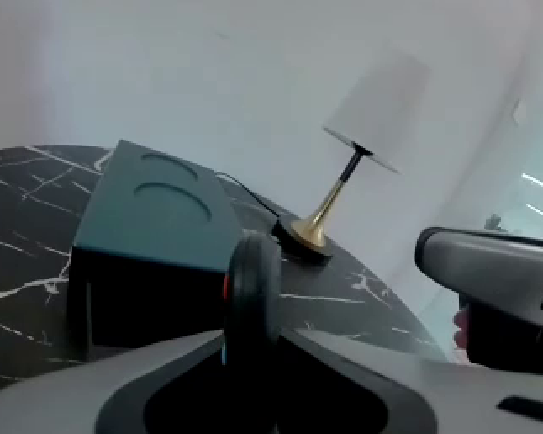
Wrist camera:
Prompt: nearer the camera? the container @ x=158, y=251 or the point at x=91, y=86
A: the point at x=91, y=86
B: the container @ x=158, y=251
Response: B: the container @ x=158, y=251

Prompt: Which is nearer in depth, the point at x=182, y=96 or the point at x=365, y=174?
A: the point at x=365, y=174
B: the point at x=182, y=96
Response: B: the point at x=182, y=96

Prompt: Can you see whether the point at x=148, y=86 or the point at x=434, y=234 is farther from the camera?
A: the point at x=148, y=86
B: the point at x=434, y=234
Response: A: the point at x=148, y=86

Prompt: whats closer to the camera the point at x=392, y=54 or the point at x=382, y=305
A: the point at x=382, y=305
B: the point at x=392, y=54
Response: B: the point at x=392, y=54

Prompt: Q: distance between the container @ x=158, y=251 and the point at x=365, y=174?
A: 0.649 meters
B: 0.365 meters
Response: A: 0.649 meters

